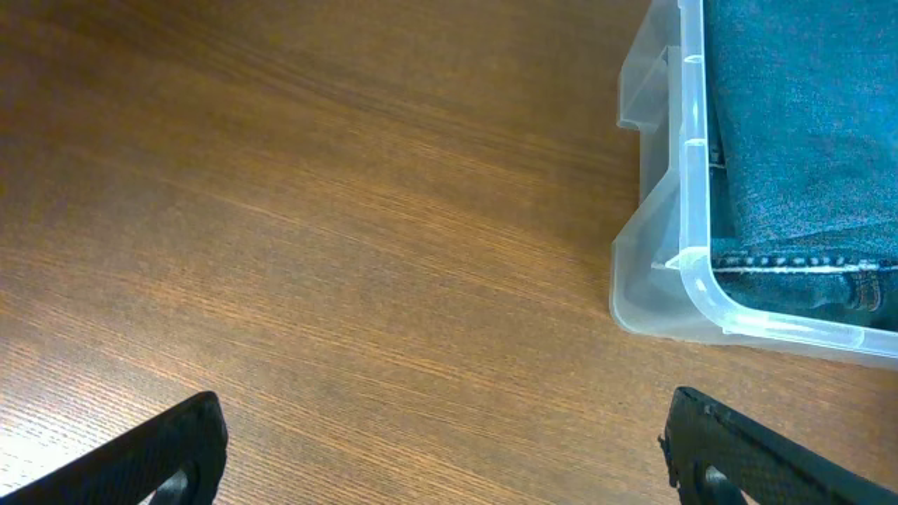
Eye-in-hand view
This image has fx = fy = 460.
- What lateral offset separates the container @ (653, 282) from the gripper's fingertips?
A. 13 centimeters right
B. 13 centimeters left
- A
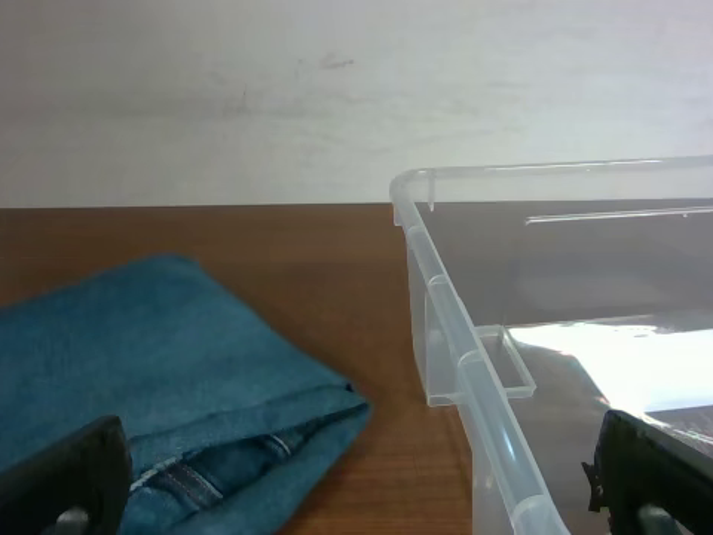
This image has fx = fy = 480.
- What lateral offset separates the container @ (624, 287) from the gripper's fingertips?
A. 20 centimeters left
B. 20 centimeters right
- B
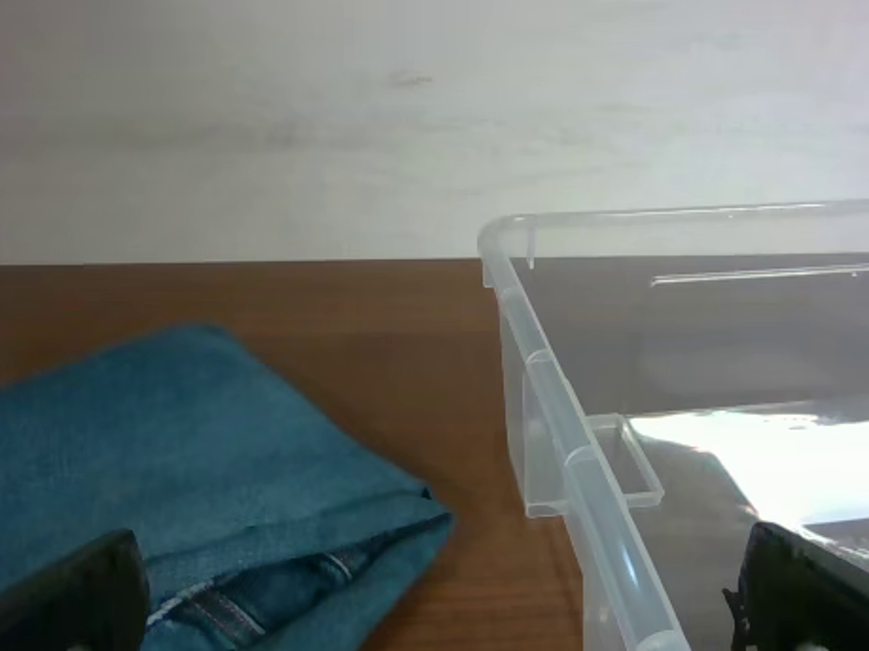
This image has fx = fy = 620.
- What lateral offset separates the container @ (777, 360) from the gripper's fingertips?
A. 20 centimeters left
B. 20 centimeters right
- B
